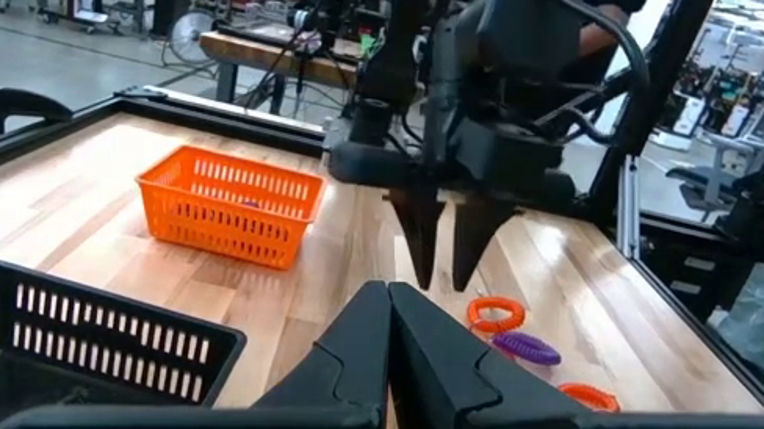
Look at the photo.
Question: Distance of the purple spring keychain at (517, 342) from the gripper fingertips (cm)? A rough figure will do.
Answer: It measures 33 cm.

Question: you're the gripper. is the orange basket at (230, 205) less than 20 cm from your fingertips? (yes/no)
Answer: no

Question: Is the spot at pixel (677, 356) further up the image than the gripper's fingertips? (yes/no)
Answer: No.

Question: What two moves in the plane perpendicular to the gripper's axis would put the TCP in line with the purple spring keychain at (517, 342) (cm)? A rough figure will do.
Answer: Go 12 cm to the right and 17 cm down.

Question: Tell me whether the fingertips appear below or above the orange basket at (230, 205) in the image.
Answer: The fingertips appear below the orange basket at (230, 205) in the image.

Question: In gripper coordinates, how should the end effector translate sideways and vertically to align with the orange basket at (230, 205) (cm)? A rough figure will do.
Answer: The alignment correction needed for the orange basket at (230, 205) in the end effector's frame is 11 cm to the left and 8 cm down.

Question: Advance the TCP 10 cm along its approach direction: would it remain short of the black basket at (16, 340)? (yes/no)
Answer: yes

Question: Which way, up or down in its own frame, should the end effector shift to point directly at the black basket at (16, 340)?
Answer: In gripper coordinates, the vertical direction toward the black basket at (16, 340) is down.

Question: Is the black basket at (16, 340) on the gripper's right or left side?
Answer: The answer is left.

